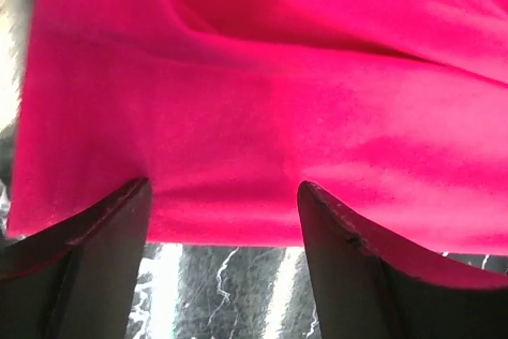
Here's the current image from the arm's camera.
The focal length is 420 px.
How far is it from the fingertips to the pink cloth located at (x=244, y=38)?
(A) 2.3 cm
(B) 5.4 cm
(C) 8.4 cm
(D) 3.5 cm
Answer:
B
